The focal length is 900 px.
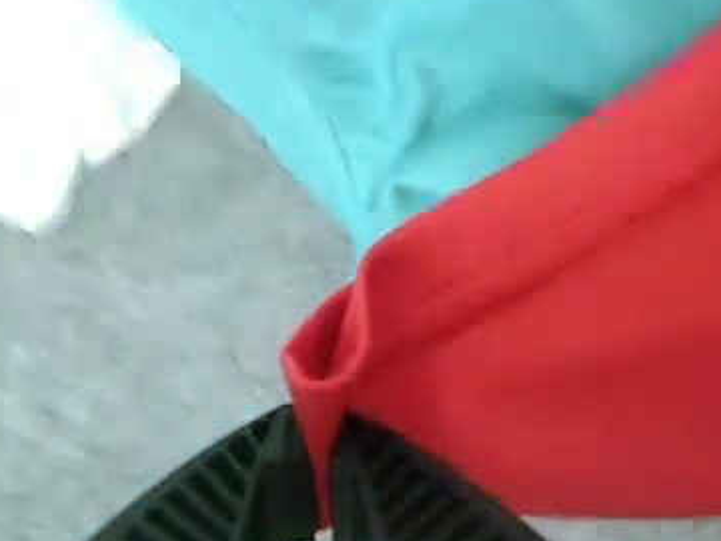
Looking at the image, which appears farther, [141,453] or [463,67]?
[141,453]

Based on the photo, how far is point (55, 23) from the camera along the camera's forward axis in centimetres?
21.4

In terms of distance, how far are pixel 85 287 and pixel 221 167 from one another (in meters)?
0.052

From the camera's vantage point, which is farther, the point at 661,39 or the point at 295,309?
the point at 295,309

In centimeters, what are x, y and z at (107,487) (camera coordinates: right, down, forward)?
(-7.1, 6.1, 25.3)

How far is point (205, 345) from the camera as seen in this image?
0.788 feet

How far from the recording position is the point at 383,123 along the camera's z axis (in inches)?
7.74

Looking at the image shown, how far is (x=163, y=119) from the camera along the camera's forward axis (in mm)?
237

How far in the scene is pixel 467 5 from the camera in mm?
166

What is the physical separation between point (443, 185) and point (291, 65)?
0.138ft

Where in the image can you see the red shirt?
[693,279]

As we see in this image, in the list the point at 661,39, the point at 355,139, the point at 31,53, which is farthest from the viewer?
the point at 31,53

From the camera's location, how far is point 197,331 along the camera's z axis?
0.789ft

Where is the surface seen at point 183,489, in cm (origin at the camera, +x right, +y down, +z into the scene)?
(-2.1, 2.6, 10.9)

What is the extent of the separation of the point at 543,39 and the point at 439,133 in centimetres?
3.6

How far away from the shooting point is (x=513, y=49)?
16.5 centimetres

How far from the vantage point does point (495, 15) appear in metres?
0.165

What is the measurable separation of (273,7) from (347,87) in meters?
0.028
